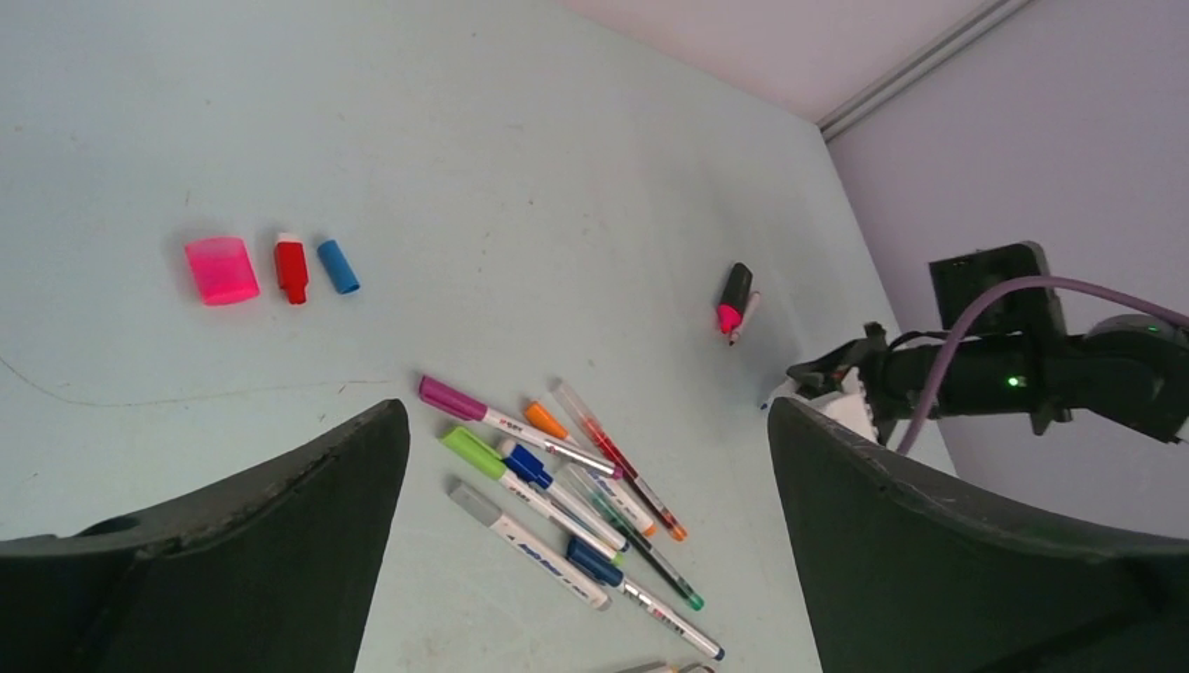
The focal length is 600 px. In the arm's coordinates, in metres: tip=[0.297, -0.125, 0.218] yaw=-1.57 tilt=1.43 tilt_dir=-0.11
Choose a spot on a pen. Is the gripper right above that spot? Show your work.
Pen: at (481, 508)
Going straight down, the gripper lands at: (340, 540)
Error right in the image ≈ 0.071 m
Error up in the image ≈ 0.024 m
Image right, in the arm's axes = (cos(yaw), sin(yaw)) = (cos(-1.57), sin(-1.57)) = (0.001, -1.000)
Image up, in the arm's axes = (-sin(yaw), cos(yaw)) = (1.000, 0.001)
Move = error right × image right + error up × image up = 0.071 × (0.001, -1.000) + 0.024 × (1.000, 0.001) = (0.024, -0.071) m
Goal = tip + move = (0.297, -0.125) + (0.024, -0.071) = (0.321, -0.196) m
Distance to move = √(0.024² + (-0.071)²) = 0.075 m
Lined up (within 0.02 m)? 0.075 ≥ 0.02, so no
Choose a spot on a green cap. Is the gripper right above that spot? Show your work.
Green cap: at (460, 440)
Going straight down, the gripper lands at: (340, 540)
Error right in the image ≈ 0.053 m
Error up in the image ≈ 0.059 m
Image right, in the arm's axes = (cos(yaw), sin(yaw)) = (cos(-1.57), sin(-1.57)) = (0.001, -1.000)
Image up, in the arm's axes = (-sin(yaw), cos(yaw)) = (1.000, 0.001)
Move = error right × image right + error up × image up = 0.053 × (0.001, -1.000) + 0.059 × (1.000, 0.001) = (0.059, -0.053) m
Goal = tip + move = (0.297, -0.125) + (0.059, -0.053) = (0.356, -0.178) m
Distance to move = √(0.059² + (-0.053)²) = 0.079 m
Lined up (within 0.02 m)? 0.079 ≥ 0.02, so no
